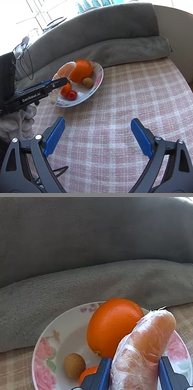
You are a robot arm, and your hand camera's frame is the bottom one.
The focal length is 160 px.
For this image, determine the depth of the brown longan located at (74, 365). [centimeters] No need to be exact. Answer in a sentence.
From the viewpoint of this photo, the brown longan located at (74, 365) is 16 cm away.
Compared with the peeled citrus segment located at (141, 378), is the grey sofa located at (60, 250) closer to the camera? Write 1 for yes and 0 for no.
0
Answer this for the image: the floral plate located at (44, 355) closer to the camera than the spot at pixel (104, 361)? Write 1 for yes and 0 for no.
0
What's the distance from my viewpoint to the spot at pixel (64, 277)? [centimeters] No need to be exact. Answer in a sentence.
The range from the camera to the spot at pixel (64, 277) is 21 cm.
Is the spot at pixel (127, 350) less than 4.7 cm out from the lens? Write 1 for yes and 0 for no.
0
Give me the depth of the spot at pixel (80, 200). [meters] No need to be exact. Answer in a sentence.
Seen from the camera, the spot at pixel (80, 200) lies at a depth of 0.17 m.
